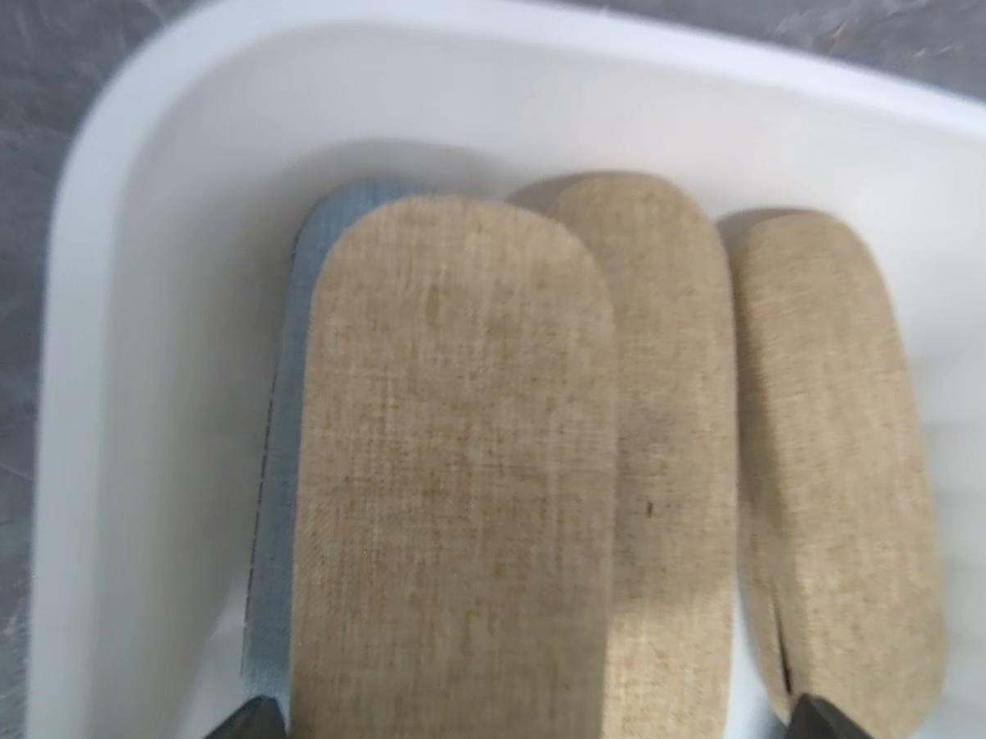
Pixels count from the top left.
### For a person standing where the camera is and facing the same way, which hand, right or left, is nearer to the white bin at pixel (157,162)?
Left.

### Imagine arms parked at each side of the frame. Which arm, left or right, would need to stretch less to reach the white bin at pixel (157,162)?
Left.

